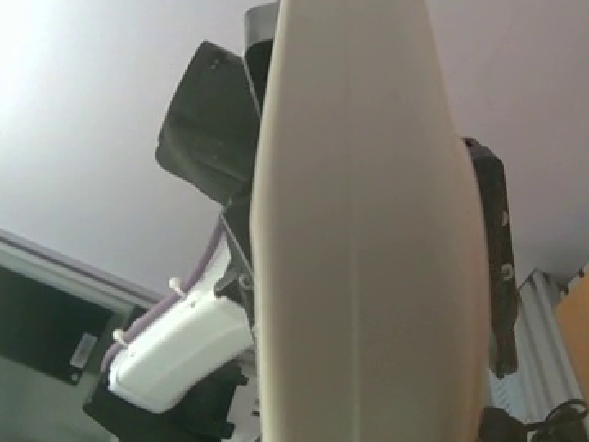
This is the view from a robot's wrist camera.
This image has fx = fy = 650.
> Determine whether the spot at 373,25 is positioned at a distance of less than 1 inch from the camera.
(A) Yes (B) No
(B)
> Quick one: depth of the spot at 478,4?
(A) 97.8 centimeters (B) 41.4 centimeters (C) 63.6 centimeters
(C)
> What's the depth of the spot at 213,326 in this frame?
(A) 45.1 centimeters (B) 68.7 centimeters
(A)
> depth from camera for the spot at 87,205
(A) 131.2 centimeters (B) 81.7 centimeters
(B)
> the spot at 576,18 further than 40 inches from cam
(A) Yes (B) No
(B)
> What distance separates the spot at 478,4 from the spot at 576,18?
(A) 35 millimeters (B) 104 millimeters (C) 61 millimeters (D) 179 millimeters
(B)
